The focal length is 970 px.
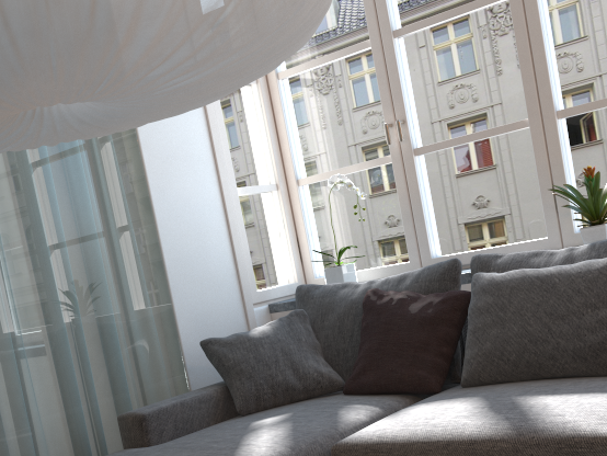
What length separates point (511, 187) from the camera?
207ft

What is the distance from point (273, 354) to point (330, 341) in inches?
10.4

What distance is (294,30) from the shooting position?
233 centimetres

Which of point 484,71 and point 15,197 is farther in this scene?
point 484,71

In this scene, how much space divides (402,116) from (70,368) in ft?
6.21

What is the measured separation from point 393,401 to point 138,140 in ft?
5.34

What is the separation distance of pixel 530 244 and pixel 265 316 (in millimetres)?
1299

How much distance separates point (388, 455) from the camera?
2894mm

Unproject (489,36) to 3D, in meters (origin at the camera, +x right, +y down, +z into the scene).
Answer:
(11.56, -11.75, 63.26)

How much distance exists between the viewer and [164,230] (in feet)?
14.0

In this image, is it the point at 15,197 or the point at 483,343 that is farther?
the point at 15,197

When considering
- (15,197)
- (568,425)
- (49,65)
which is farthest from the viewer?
(15,197)

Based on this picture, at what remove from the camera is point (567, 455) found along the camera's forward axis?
2.54m

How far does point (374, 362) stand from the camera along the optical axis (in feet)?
12.1

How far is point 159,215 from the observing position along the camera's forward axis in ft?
14.0

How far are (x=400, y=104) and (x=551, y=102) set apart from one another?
2.36 feet

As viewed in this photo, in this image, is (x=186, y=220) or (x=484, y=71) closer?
(x=186, y=220)

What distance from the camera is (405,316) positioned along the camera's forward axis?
12.1 feet

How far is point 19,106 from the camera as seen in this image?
217cm

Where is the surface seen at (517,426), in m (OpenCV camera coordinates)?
(0.61, 0.56, 2.71)

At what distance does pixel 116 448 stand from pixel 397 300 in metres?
1.28

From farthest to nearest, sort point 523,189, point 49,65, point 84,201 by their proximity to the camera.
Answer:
point 523,189 → point 84,201 → point 49,65

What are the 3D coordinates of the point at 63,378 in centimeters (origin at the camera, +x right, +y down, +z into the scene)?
(-94, 58, 370)
